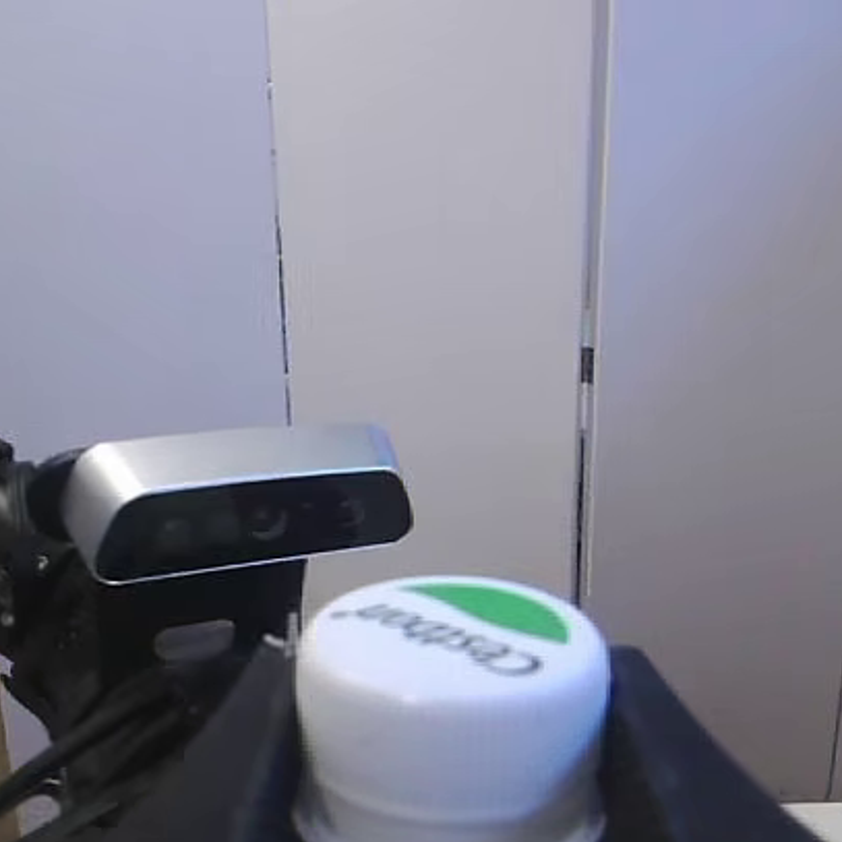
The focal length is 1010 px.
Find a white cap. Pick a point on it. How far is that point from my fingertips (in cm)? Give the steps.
Where the fingertips would meet: pixel (445, 670), depth ≈ 12.1 cm
White cap: pixel (452, 692), depth ≈ 8.9 cm
Ahead = object depth - fingertip depth = 8.9 - 12.1 = -3.2 cm
Right of the fingertips ≈ 0.1 cm
Down from the fingertips ≈ -0.5 cm
Straight-line distance = √(ahead² + right² + down²) = √((-3.2)² + 0.1² + (-0.5)²) = 3.2 cm
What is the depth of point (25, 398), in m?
1.387
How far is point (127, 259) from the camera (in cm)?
133.7
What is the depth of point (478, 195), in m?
1.305
